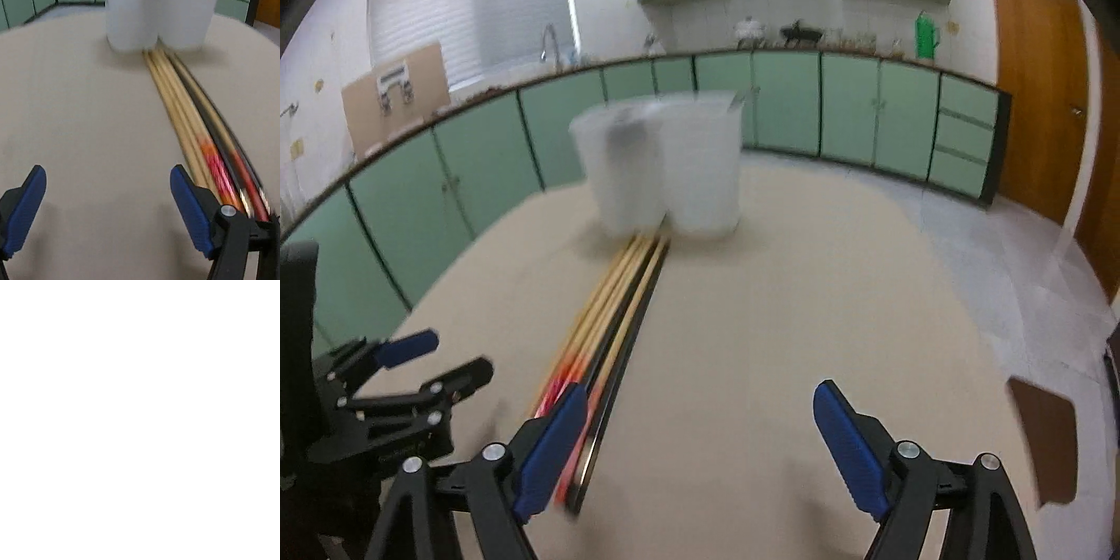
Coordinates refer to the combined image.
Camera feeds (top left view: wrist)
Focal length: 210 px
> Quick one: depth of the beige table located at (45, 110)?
I'd say 179 mm.
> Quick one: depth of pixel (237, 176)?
I'd say 150 mm.
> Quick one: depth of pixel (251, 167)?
I'd say 156 mm.
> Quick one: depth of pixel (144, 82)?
I'd say 212 mm.
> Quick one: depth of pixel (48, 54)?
I'd say 241 mm.
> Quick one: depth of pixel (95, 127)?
I'd say 172 mm.
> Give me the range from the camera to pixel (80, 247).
113 mm.
